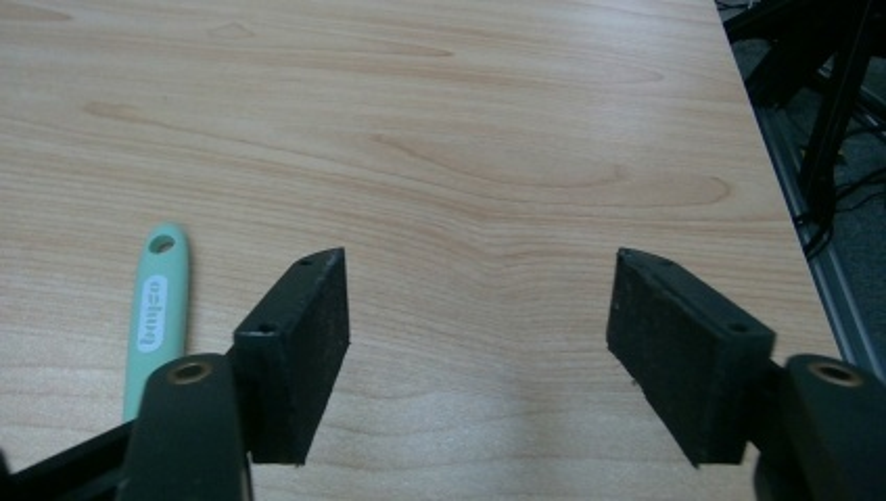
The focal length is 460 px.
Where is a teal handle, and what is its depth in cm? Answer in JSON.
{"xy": [157, 320], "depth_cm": 12.9}
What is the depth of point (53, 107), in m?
0.180
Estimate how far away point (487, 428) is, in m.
0.126
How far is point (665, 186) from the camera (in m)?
0.173
